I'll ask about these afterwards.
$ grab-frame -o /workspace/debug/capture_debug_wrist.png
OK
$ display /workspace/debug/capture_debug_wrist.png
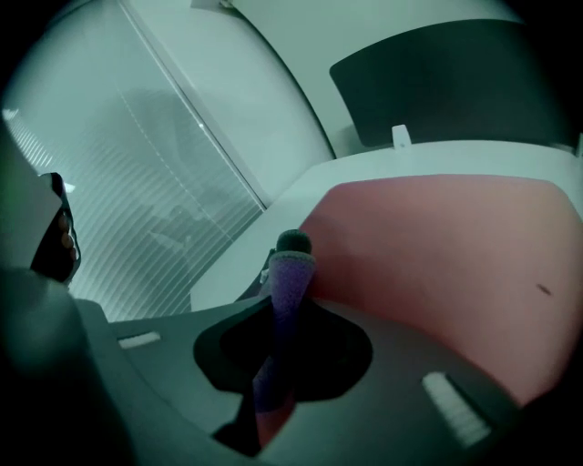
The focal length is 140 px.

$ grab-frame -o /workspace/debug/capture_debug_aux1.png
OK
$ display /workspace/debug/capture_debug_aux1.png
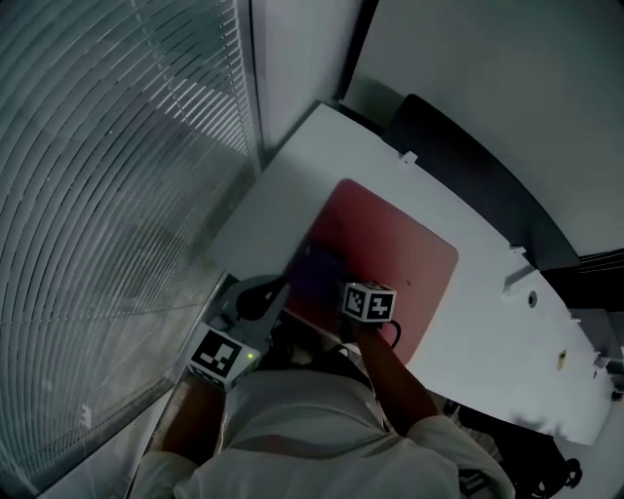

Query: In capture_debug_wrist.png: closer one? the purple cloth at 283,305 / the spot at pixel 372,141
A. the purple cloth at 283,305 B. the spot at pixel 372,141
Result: A
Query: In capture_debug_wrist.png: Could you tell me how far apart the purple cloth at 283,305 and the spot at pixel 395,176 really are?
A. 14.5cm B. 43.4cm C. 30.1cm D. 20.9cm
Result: C
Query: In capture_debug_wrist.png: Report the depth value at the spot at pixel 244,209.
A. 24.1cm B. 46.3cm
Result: B
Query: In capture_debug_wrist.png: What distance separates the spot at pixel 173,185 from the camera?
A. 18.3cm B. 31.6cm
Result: B
